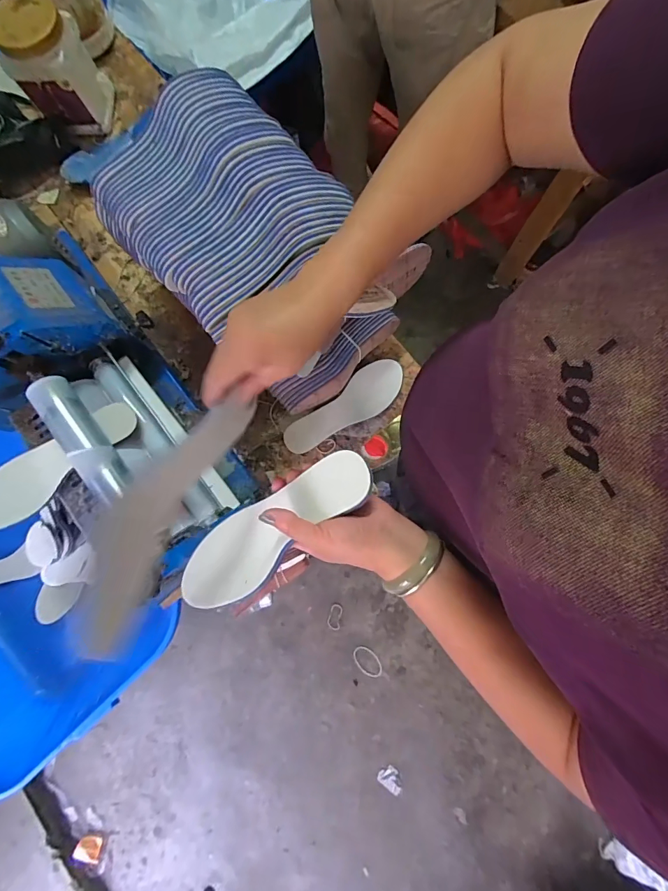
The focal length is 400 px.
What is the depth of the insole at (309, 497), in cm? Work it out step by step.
Edge pixels: (183, 601), (362, 457)
Physical size ≈ 23.2 cm
Size in pixels = √((362 - 183)² + (601 - 457)²) = 230 px
Distance = focal length × physical size / size in pixels = 400 × 23.2 / 230 = 40.3 cm
